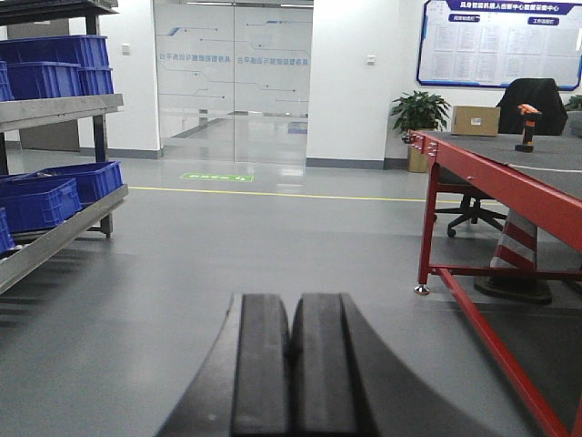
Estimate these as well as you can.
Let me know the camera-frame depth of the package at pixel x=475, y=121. 93.5in
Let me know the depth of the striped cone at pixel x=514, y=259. 87.9in
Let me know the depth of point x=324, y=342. 3.6in
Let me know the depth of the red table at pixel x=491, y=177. 58.1in
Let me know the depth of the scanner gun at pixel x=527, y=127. 70.9in
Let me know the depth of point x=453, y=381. 62.8in
